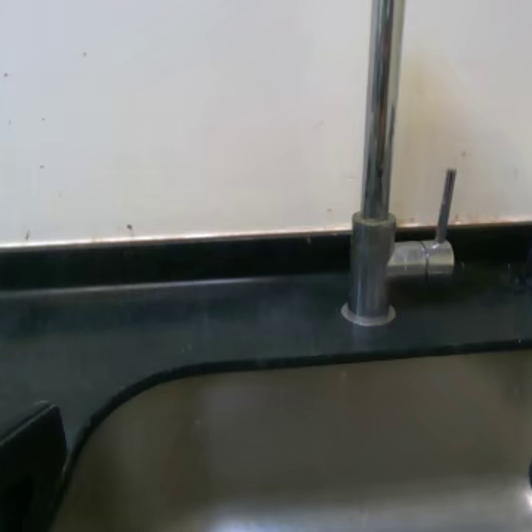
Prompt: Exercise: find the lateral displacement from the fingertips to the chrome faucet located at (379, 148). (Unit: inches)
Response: right 2.1 in

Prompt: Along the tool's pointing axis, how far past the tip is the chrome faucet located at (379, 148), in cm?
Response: 28.8 cm

